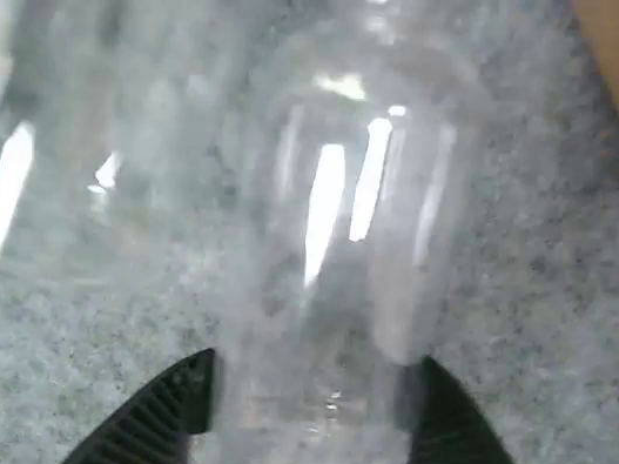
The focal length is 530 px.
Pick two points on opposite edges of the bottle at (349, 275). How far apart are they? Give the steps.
Actual span ≈ 5.1 cm
Edge pixels: (234, 256), (444, 291)
Apparent span = sqrt((444 - 234)^2 + (291 - 256)^2) = 213 px
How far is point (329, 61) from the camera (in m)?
0.107
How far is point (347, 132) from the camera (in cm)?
10.9
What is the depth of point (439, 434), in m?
0.103
